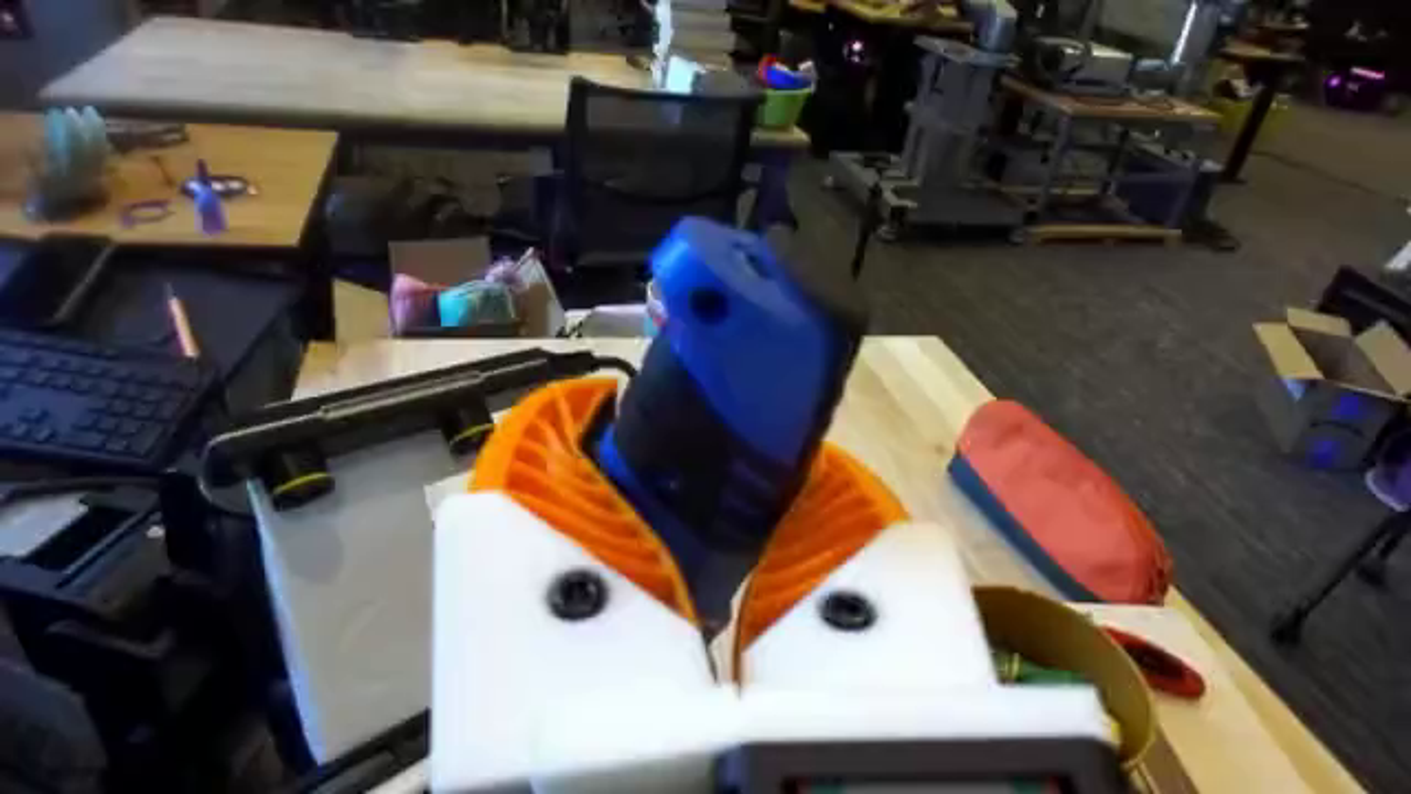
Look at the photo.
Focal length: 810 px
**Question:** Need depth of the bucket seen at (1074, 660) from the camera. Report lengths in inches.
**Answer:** 21.0 in

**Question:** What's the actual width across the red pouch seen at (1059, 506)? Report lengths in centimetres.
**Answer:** 10.2 cm

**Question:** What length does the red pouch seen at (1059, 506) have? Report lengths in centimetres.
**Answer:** 23.3 cm

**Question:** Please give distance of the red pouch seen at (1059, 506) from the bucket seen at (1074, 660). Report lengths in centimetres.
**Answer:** 19.7 cm

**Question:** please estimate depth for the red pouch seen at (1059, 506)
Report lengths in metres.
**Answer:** 0.703 m

